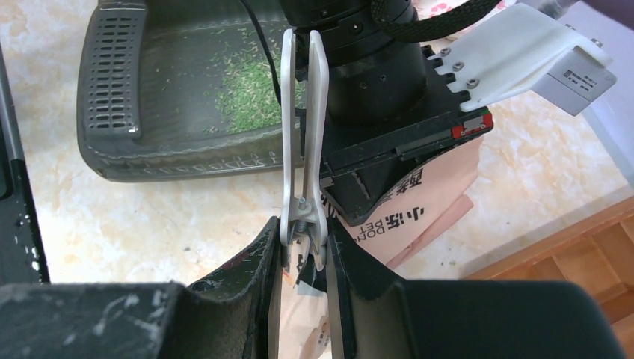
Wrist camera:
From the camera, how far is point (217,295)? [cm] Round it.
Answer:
Estimated at 7 cm.
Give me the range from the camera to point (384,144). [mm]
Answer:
165 mm, roughly.
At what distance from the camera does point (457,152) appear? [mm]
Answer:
Estimated at 246 mm.
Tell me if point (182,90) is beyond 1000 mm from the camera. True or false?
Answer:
false
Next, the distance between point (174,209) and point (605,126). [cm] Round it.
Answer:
roughly 56 cm
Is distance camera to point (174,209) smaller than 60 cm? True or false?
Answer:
true
